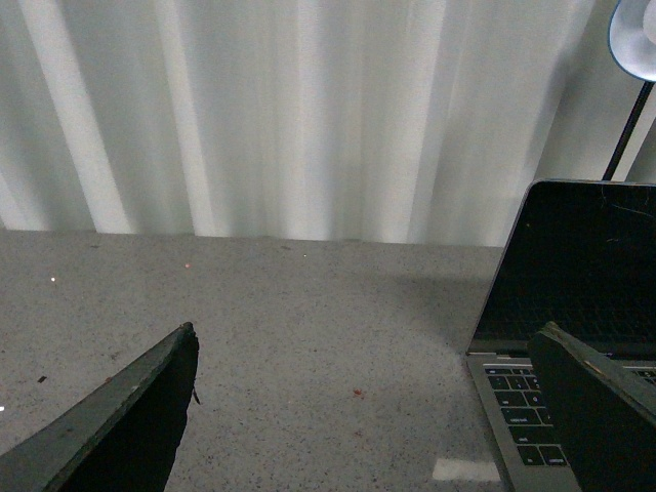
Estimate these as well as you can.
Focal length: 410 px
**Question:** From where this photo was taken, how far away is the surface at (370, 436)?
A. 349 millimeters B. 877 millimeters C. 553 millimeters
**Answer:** A.

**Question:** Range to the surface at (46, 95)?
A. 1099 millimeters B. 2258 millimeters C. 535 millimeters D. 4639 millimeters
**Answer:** C.

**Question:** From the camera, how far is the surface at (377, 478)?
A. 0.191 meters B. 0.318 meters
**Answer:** B.

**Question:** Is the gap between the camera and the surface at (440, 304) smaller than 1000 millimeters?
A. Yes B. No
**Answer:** A.

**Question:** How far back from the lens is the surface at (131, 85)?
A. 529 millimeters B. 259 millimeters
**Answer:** A.

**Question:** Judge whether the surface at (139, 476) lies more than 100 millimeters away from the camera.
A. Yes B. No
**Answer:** B.

